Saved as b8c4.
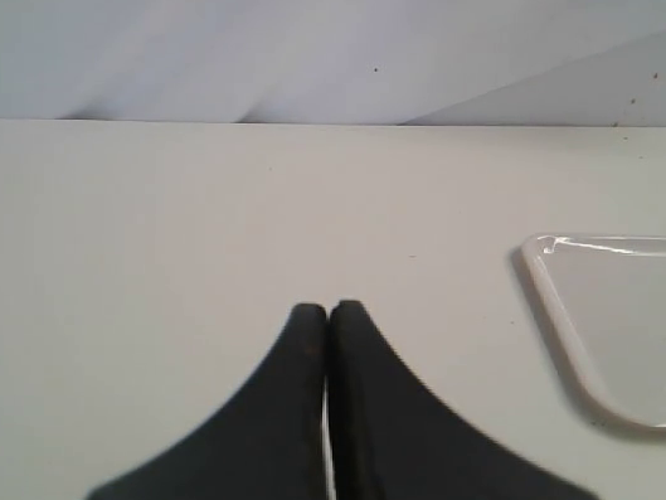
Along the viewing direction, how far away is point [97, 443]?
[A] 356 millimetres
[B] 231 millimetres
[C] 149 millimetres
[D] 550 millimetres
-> A
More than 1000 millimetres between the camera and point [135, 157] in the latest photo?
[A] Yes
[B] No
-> B
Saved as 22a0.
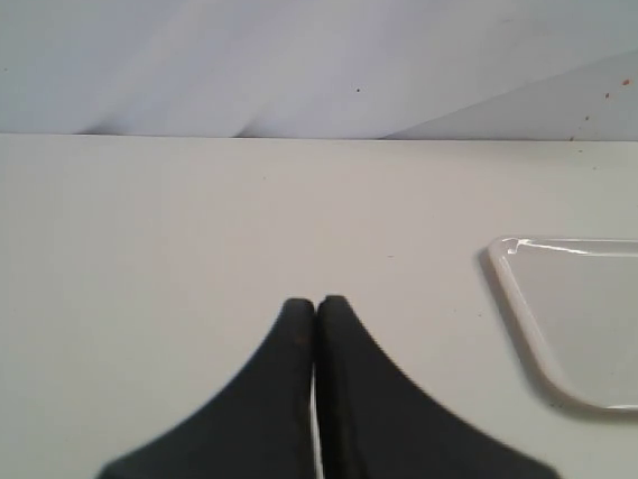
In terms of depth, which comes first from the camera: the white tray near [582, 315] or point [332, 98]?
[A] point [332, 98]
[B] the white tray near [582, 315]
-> B
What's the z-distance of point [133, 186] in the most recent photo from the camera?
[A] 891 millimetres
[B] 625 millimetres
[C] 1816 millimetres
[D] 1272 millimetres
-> B
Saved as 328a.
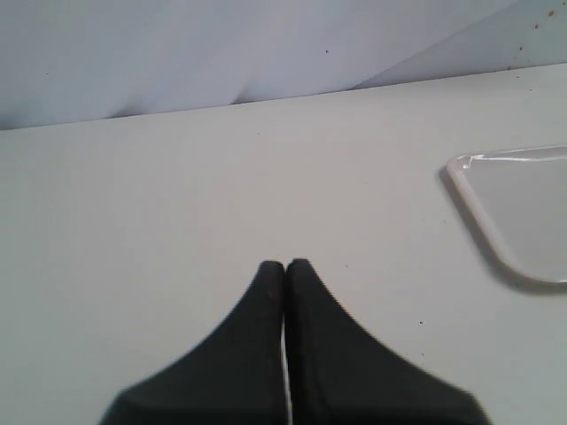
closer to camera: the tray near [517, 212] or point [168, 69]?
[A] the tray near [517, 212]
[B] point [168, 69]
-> A
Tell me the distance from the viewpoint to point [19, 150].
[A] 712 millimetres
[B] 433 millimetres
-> A
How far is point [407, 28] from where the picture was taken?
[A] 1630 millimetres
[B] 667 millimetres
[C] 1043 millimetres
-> B
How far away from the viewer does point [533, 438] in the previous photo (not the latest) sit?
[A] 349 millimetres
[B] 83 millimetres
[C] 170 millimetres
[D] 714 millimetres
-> A
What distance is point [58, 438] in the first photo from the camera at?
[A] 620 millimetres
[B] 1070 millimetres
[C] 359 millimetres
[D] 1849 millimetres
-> C
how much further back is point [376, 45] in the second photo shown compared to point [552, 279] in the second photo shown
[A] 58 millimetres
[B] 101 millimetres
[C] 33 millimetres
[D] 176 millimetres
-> D
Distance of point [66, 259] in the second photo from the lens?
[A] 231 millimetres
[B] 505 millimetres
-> B
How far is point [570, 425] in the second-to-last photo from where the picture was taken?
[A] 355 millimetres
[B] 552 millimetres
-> A
